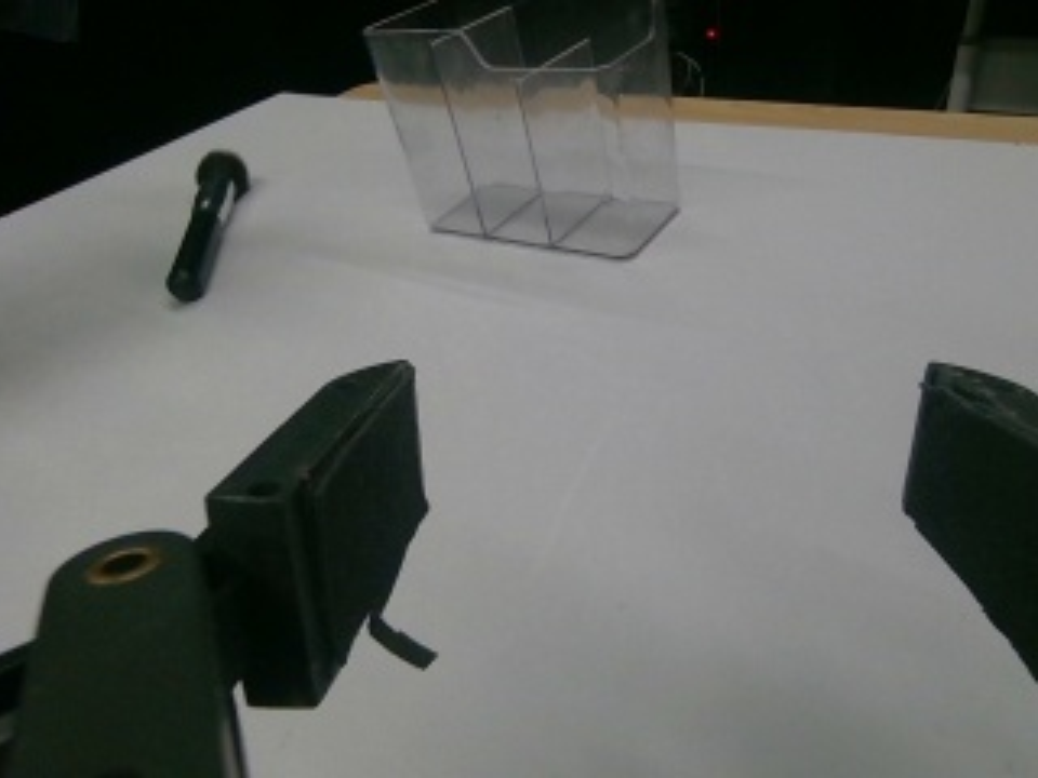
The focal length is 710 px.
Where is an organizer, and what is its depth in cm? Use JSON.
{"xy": [540, 144], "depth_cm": 30.3}
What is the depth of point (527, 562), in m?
0.20
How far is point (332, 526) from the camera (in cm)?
7.2
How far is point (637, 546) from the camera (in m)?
0.20
